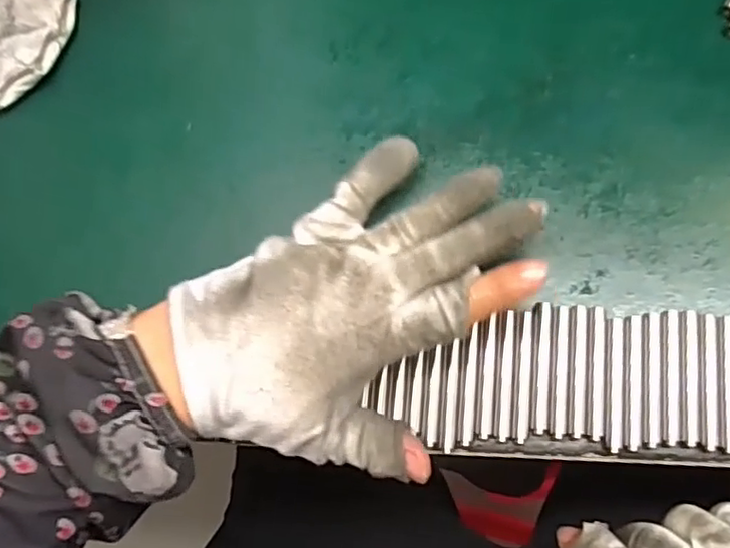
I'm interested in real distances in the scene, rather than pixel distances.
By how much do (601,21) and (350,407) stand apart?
0.750 feet

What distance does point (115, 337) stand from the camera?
240 millimetres

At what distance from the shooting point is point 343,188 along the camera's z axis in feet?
0.944

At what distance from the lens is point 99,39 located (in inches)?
14.60

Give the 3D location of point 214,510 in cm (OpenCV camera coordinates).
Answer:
(-11.6, 18.4, 48.7)

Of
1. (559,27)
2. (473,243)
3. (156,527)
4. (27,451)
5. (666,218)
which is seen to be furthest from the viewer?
(156,527)

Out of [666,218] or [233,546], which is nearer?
[666,218]

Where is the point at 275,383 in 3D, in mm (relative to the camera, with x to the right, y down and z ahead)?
(-34, 42, 241)

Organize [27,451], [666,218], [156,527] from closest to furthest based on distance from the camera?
[27,451] → [666,218] → [156,527]

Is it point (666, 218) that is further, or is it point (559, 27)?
point (559, 27)

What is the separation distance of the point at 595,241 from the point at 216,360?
0.178 m

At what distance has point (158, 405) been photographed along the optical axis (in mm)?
232

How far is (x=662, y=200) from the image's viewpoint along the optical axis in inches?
11.62

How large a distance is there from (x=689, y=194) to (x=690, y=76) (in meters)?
0.059

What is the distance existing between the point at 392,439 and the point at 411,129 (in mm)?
158

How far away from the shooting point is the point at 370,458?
238 mm

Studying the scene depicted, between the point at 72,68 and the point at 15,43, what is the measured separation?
2.8 cm

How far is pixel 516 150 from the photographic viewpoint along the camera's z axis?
31.3 cm

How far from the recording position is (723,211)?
29.0 centimetres

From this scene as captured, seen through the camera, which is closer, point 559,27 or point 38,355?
point 38,355

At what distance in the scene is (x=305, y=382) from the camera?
0.792 feet

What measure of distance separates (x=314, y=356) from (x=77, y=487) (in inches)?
3.66

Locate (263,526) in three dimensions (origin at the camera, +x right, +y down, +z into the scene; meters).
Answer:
(-0.081, 0.204, 0.503)
